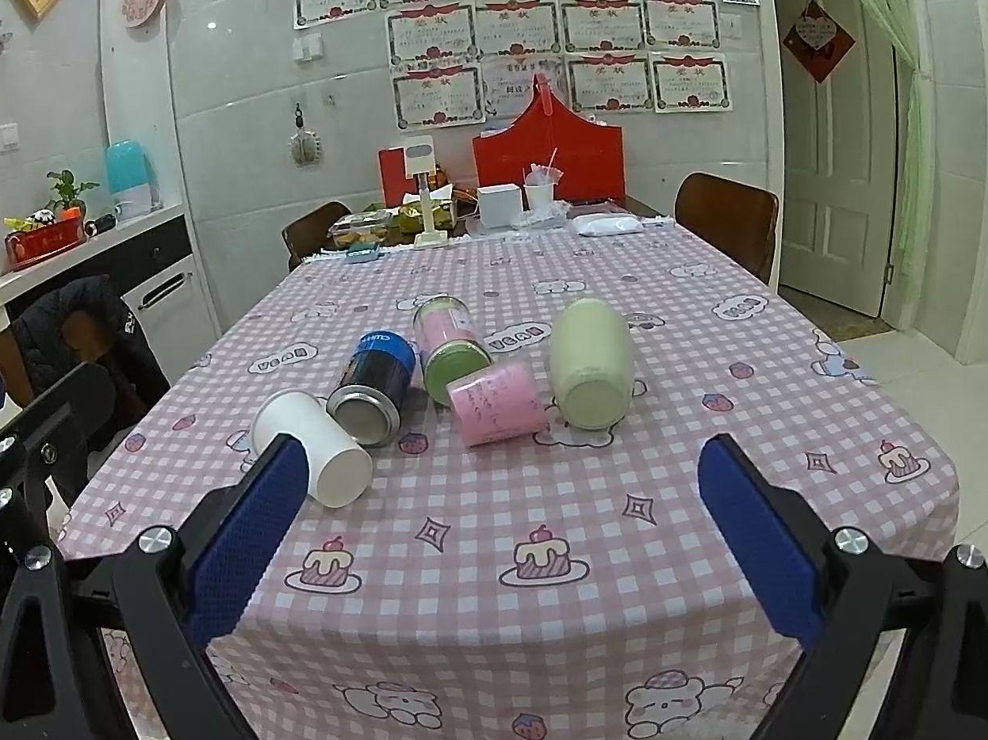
If a hook dragged the doorway horizontally until it reached the nearer side edge of the picture, would it move right or left?
A. right
B. left
A
If a depth cutoff kept only the closer of the doorway and the pale green cup @ (591,363), would the doorway be kept?
A. no
B. yes
A
One person says the small pink cup @ (497,403) is left of the doorway in the camera view; another says right. Which word did the correct person use: left or right?
A. left
B. right
A
Suppose something hits the pale green cup @ (591,363) on the side next to the dark blue can-like cup @ (373,375). Does the pale green cup @ (591,363) move left or right in the image?
A. left
B. right
B
If both were the same real size, which would look bigger in the photo: the dark blue can-like cup @ (373,375) or the doorway?
A. the dark blue can-like cup
B. the doorway
A
If the two objects switched spots, which would shift left in the camera's view, the pale green cup @ (591,363) or the dark blue can-like cup @ (373,375)?
A. the pale green cup
B. the dark blue can-like cup
A
